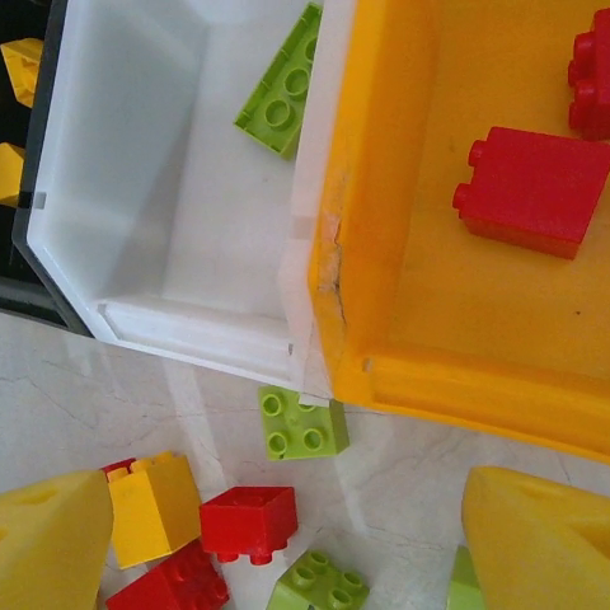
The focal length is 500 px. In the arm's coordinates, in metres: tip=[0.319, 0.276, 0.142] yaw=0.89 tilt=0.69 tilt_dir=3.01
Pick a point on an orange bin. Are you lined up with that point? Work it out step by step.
Orange bin: pixel (488, 381)
Spot straight below the gripper: (405, 422)
Gap right in the picture ≈ 0.035 m
Gap up in the picture ≈ 0.018 m
Picture right, in the arm's axes = (cos(yaw), sin(yaw)) = (cos(0.89), sin(0.89)) = (0.629, 0.777)
Picture up, in the arm's axes = (-sin(yaw), cos(yaw)) = (-0.777, 0.629)
Move = gap right × picture right + gap up × picture up = 0.035 × (0.629, 0.777) + 0.018 × (-0.777, 0.629) = (0.008, 0.039) m
Target = tip + move = (0.319, 0.276) + (0.008, 0.039) = (0.327, 0.315) m
Distance to move = √(0.008² + 0.039²) = 0.040 m
Lined up (within 0.02 m)? 0.040 ≥ 0.02, so no
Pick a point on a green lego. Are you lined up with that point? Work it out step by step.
Green lego: pixel (303, 423)
Spot straight below the gripper: (405, 422)
Gap right in the picture ≈ -0.039 m
Gap up in the picture ≈ -0.001 m
Picture right, in the arm's axes = (cos(yaw), sin(yaw)) = (cos(0.89), sin(0.89)) = (0.629, 0.777)
Picture up, in the arm's axes = (-sin(yaw), cos(yaw)) = (-0.777, 0.629)
Move = gap right × picture right + gap up × picture up = -0.039 × (0.629, 0.777) + (-0.001) × (-0.777, 0.629) = (-0.024, -0.031) m
Target = tip + move = (0.319, 0.276) + (-0.024, -0.031) = (0.295, 0.245) m
Distance to move = √((-0.024)² + (-0.031)²) = 0.039 m
Lined up (within 0.02 m)? 0.039 ≥ 0.02, so no
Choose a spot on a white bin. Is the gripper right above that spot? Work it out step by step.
White bin: pixel (168, 318)
Spot straight below the gripper: (405, 422)
Gap right in the picture ≈ -0.088 m
Gap up in the picture ≈ 0.043 m
Picture right, in the arm's axes = (cos(yaw), sin(yaw)) = (cos(0.89), sin(0.89)) = (0.629, 0.777)
Picture up, in the arm's axes = (-sin(yaw), cos(yaw)) = (-0.777, 0.629)
Move = gap right × picture right + gap up × picture up = -0.088 × (0.629, 0.777) + 0.043 × (-0.777, 0.629) = (-0.089, -0.041) m
Target = tip + move = (0.319, 0.276) + (-0.089, -0.041) = (0.230, 0.235) m
Distance to move = √((-0.089)² + (-0.041)²) = 0.098 m
Lined up (within 0.02 m)? 0.098 ≥ 0.02, so no
